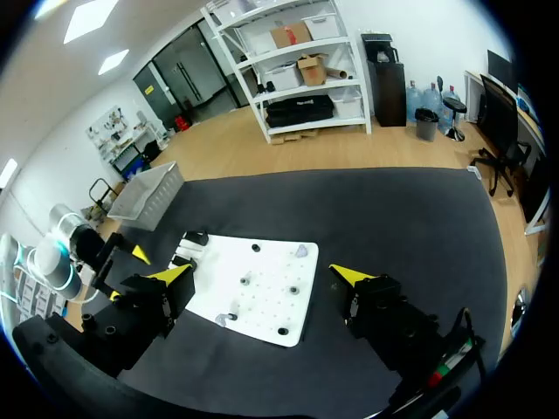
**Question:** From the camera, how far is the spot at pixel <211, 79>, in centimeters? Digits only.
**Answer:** 306.7

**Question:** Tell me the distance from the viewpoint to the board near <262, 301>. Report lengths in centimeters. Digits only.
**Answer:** 24.2

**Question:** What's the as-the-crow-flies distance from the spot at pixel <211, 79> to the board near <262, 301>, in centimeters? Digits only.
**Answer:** 407.4

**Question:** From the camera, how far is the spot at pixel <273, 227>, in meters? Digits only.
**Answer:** 0.332

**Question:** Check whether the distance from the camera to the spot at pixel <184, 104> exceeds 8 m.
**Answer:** No

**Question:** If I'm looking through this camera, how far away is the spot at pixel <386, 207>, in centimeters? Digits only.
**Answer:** 26.8

